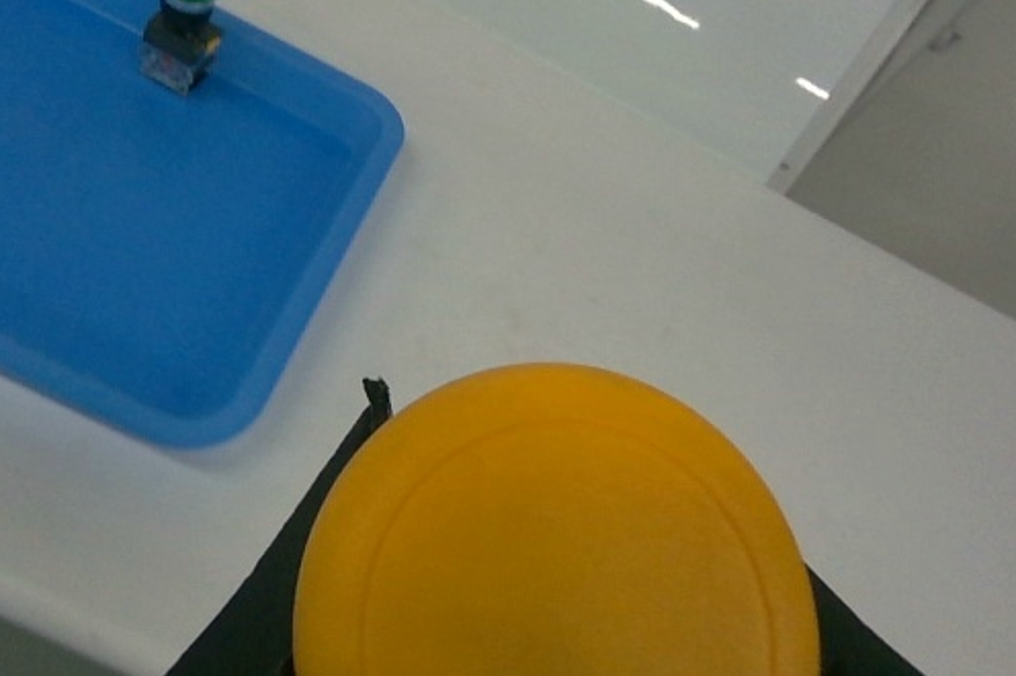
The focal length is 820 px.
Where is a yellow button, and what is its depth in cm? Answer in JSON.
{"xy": [560, 558], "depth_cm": 6.2}
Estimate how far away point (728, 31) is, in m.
0.632
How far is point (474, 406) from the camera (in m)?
0.069
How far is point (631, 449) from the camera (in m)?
0.066
